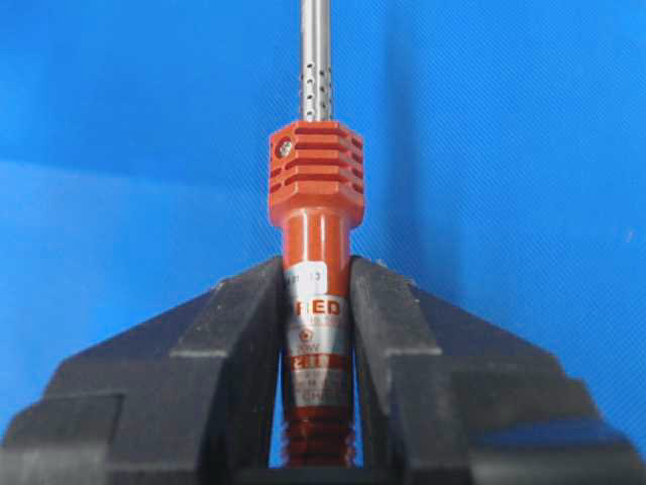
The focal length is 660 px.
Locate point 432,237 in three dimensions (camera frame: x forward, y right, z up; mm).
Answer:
(207, 36, 4)

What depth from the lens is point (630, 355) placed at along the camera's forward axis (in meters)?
0.18

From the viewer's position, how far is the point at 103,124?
0.23 meters

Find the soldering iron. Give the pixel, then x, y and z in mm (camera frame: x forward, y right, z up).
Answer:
(316,172), at (150, -1, 18)

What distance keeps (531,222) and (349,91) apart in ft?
0.26

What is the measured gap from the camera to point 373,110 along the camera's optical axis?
22.8 centimetres

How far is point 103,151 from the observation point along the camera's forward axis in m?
0.23

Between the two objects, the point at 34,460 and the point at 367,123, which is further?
the point at 367,123

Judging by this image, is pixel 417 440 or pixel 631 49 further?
pixel 631 49

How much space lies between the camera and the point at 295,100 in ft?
0.76

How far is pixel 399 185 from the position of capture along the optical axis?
216mm

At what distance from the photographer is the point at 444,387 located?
76mm

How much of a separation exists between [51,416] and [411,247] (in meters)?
0.15

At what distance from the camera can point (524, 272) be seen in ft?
0.66

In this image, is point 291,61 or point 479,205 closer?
point 479,205

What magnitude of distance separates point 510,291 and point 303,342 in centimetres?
8.0

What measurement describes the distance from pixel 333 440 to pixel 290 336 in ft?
0.08

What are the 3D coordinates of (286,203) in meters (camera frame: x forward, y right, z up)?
(0.153, -0.008, 0.011)
